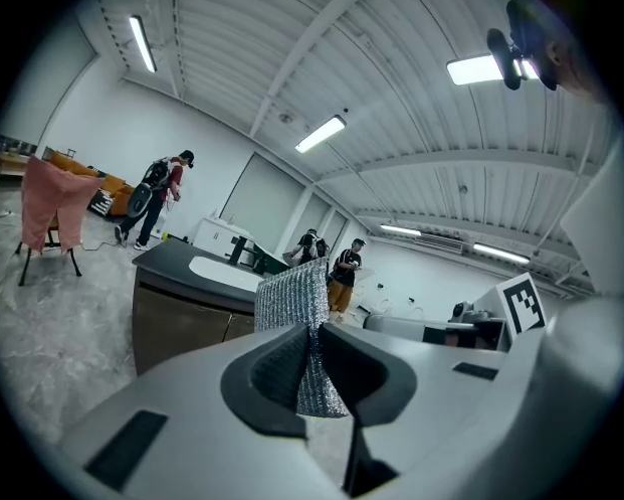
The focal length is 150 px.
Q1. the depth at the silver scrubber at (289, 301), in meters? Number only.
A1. 0.13

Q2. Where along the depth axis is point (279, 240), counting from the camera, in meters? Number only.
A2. 3.80

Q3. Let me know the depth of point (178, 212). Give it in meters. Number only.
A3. 2.41

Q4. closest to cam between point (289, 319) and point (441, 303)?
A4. point (289, 319)

